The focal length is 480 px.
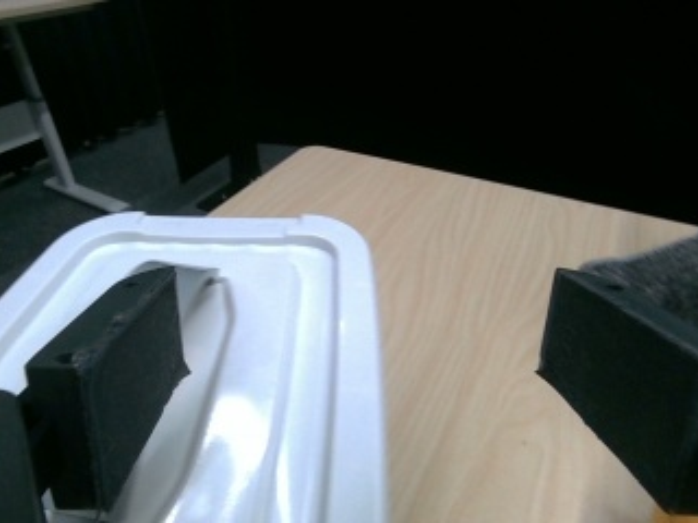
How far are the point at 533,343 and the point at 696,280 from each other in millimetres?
154

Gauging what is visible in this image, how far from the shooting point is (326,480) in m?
0.15

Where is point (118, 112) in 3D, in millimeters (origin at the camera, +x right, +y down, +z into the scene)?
(-1199, -778, 2389)

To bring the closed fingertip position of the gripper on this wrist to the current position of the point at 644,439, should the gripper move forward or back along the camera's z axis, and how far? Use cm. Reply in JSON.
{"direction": "back", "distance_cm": 3.6}

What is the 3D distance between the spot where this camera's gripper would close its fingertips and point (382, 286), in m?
0.31

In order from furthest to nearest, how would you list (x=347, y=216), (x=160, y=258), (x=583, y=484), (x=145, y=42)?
(x=145, y=42)
(x=347, y=216)
(x=583, y=484)
(x=160, y=258)

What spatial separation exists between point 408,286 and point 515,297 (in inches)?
3.58

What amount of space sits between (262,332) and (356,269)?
0.06 metres

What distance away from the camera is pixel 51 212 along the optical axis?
178.6cm

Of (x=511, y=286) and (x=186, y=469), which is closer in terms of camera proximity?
(x=186, y=469)

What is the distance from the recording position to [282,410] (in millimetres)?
169

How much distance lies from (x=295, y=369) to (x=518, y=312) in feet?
0.89

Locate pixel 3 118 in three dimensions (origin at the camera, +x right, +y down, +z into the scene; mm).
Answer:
(-1282, -530, 1669)

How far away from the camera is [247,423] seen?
165 mm

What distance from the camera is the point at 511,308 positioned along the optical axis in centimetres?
40.4

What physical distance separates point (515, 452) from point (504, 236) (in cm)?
24.6

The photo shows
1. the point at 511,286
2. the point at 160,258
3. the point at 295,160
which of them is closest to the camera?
the point at 160,258

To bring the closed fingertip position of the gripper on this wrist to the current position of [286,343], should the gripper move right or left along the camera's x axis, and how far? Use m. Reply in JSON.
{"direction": "left", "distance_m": 0.028}

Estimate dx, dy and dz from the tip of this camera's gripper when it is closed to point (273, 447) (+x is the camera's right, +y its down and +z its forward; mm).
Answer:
(-28, 56, 45)

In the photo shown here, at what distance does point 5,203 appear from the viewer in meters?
1.84

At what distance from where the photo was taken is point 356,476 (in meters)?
0.14

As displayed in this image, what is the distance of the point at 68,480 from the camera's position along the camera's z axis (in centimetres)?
6.5

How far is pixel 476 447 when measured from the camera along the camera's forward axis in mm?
301

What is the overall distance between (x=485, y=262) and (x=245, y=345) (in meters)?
0.32

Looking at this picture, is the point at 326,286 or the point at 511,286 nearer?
the point at 326,286

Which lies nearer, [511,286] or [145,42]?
[511,286]

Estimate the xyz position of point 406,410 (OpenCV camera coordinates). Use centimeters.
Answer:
(3.8, 10.1, 32.1)
